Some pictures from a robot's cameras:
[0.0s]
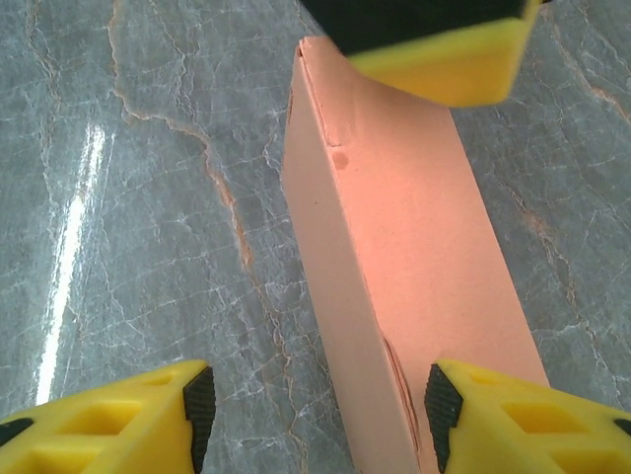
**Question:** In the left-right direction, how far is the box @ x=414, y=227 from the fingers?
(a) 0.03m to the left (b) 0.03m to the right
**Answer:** (b)

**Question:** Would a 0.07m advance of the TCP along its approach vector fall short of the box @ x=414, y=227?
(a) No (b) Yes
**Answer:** (a)

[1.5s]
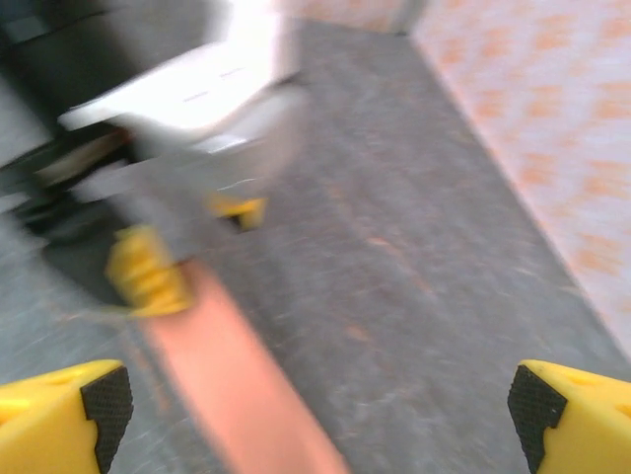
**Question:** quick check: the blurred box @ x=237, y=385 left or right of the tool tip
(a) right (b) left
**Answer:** (b)

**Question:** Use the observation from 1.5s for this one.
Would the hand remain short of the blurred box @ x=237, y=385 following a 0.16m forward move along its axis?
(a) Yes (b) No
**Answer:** (b)

